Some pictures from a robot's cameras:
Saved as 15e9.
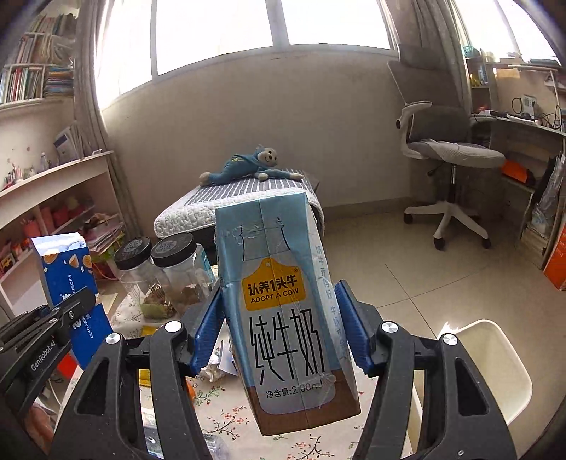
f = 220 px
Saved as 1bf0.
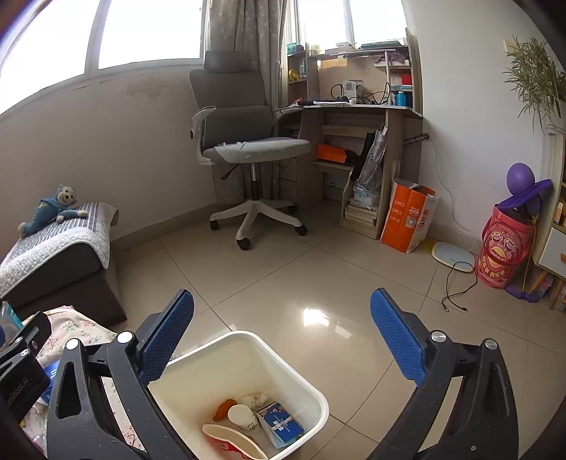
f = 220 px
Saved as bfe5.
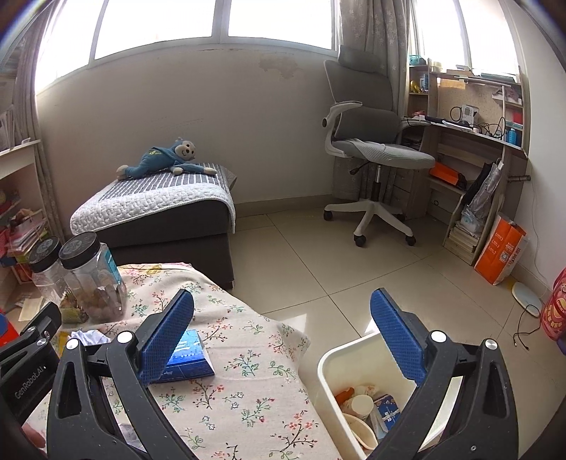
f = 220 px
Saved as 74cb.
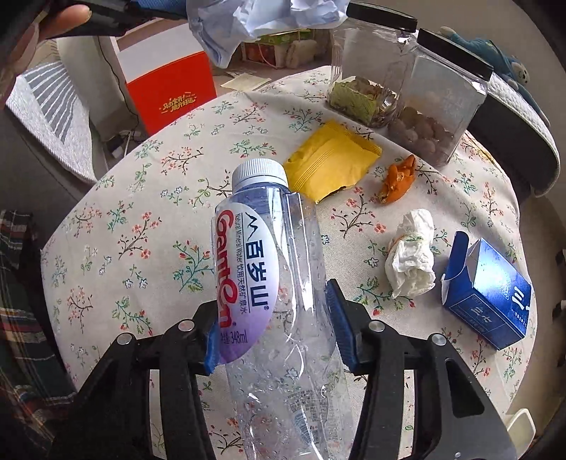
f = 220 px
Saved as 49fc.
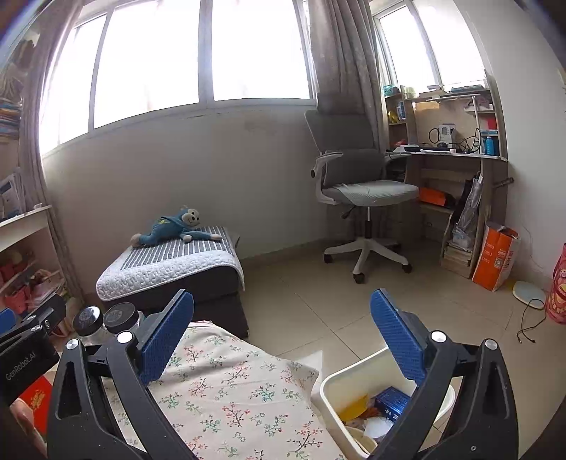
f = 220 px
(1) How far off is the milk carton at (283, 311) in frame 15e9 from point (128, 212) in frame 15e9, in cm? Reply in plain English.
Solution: That's roughly 149 cm.
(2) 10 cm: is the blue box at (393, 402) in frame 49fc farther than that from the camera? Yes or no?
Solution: Yes
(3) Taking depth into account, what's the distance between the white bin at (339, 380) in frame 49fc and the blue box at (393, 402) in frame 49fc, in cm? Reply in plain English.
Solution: They're about 17 cm apart.
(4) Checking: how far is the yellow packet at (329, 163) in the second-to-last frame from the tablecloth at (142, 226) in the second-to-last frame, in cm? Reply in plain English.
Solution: Best guess: 19 cm.
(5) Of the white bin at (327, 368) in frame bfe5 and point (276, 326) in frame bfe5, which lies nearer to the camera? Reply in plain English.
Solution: The white bin at (327, 368) in frame bfe5 is closer.
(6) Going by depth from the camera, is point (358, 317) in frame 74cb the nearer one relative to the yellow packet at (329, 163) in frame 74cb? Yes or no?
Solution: Yes
